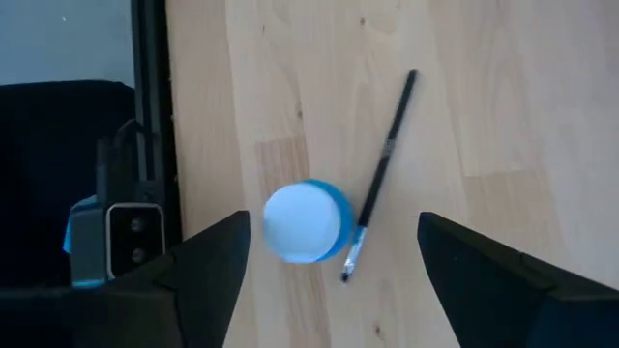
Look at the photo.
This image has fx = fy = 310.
So how far is the pale cap located at 309,221 from pixel 610,261? Answer in a sentence.

distance from the pale cap located at 309,221 to pixel 610,261 is roughly 0.184 m

Depth to the pale cap located at 309,221, please. Answer in a sentence.

Looking through the camera, the pale cap located at 309,221 is about 0.107 m away.

How much more remote from the camera is pixel 406,222 than pixel 331,201? Answer in a sentence.

Seen from the camera, pixel 406,222 lies further off than pixel 331,201 by about 0.087 m.

How far back from the lens is the thin dark-handled paintbrush located at 380,174? Answer in a sentence.

The distance from the camera to the thin dark-handled paintbrush located at 380,174 comes out to 0.199 m.

Depth to pixel 540,62, please. Answer in a sentence.

The estimated depth of pixel 540,62 from the camera is 0.190 m.

Pixel 278,188 to the thin dark-handled paintbrush located at 380,174, how far? Answer in a sentence.

A straight line from pixel 278,188 to the thin dark-handled paintbrush located at 380,174 would be 0.068 m long.

